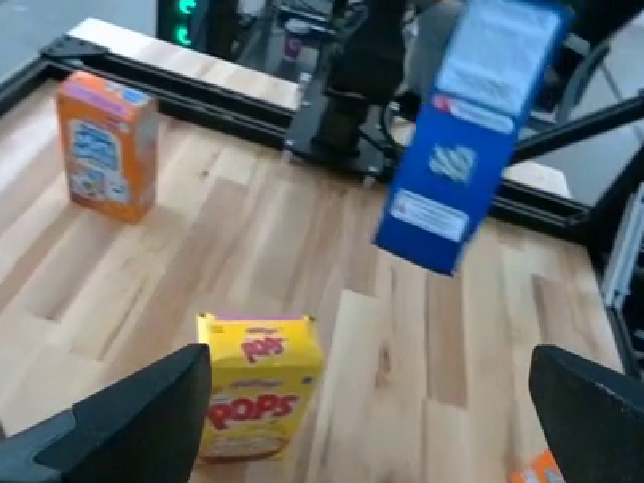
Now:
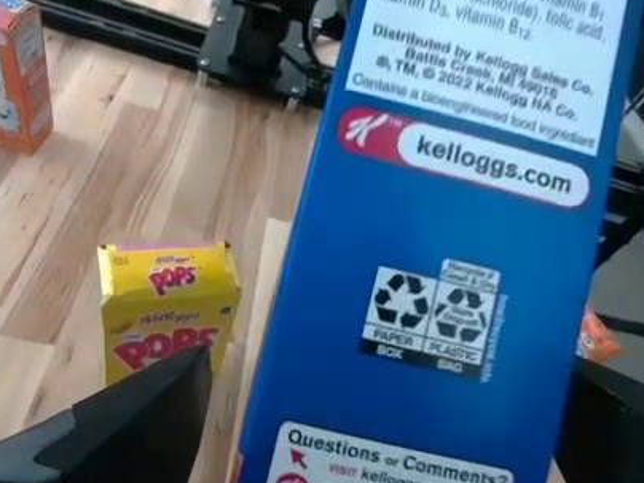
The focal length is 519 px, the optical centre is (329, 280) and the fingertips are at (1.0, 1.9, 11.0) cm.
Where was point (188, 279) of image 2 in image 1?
[277, 350]
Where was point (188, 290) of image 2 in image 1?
[276, 360]
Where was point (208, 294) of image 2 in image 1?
[292, 364]
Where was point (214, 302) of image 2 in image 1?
[297, 372]
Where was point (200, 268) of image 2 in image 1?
[287, 340]
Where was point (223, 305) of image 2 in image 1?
[305, 375]
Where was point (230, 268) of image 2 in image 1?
[314, 341]
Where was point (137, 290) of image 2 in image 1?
[230, 358]
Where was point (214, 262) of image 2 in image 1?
[300, 335]
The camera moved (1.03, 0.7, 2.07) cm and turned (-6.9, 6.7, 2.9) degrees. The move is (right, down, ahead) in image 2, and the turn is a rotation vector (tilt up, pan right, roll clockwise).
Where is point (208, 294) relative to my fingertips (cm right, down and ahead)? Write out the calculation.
Match in image 1: (292, 364)
Lens distortion: small
Corrected for the turn = (292, 364) rotated by (6.9, -6.7, -2.9) degrees = (234, 305)
Parallax in x = 234 - 208 = 26 px
Pixels from centre = 234 - 329 = -95 px
Depth = (focal length × move right - pixels from centre × move ahead) / parallax = (519 × 1.03 - (-95) × 2.07) / 26 = (534.57 - (-196.65)) / 26 = 731.22 / 26 = 28.1 cm
Right of the camera = (x - centre x) × depth / focal length = (208 - 329) × 28.1 / 519 = -6.6 cm
Down from the camera = (y - centre y) × depth / focal length = (294 - 280) × 28.1 / 519 = 0.8 cm
From the fingertips = (right, down, depth) - fingertips = (-6.6, 0.8, 28.1) - (1.0, 1.9, 11.0) = (-7.6, -1.1, 17.1) cm
If I closed now, would that point be between the fingertips? no
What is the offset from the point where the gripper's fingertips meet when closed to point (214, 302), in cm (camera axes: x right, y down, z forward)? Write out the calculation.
Match in image 1: (297, 372)
Lens distortion: small
Corrected for the turn = (297, 372) rotated by (6.9, -6.7, -2.9) degrees = (239, 312)
Parallax in x = 239 - 214 = 25 px
Pixels from centre = 239 - 329 = -90 px
Depth = (focal length × move right - pixels from centre × move ahead) / parallax = (519 × 1.03 - (-90) × 2.07) / 25 = (534.57 - (-186.3)) / 25 = 720.87 / 25 = 28.8 cm
Right of the camera = (x - centre x) × depth / focal length = (214 - 329) × 28.8 / 519 = -6.4 cm
Down from the camera = (y - centre y) × depth / focal length = (302 - 280) × 28.8 / 519 = 1.2 cm
From the fingertips = (right, down, depth) - fingertips = (-6.4, 1.2, 28.8) - (1.0, 1.9, 11.0) = (-7.4, -0.7, 17.8) cm
If I closed now, would that point be between the fingertips? no
